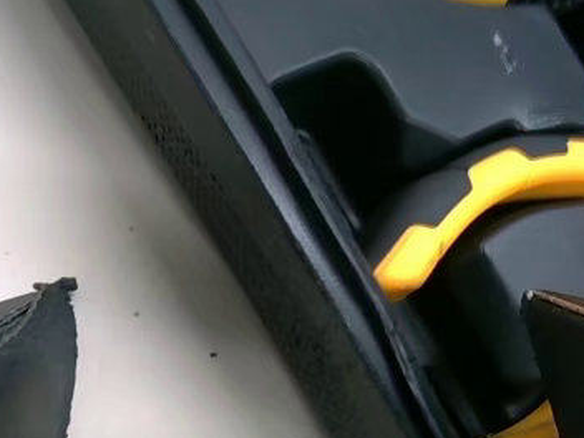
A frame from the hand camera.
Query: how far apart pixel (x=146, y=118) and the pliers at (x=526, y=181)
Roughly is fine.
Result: ~7 cm
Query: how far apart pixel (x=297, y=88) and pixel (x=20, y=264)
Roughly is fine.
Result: ~5 cm
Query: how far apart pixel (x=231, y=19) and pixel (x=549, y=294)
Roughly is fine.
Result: ~6 cm
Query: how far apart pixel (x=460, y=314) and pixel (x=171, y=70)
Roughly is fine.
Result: ~6 cm
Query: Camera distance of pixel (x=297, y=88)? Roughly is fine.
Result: ~11 cm
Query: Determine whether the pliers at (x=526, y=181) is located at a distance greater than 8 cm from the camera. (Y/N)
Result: Y
